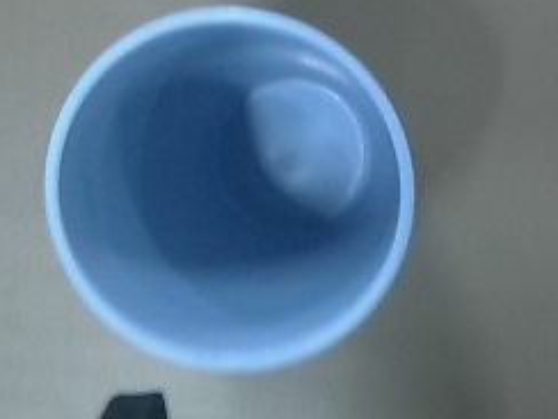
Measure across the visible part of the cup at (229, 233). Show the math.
Physical size ≈ 8.9 cm
Endpoints: (229, 8), (229, 369)
Size in pixels = 369 - 8 = 361 px
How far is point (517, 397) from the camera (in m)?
0.336
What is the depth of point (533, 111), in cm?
32.8
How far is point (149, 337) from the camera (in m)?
0.235
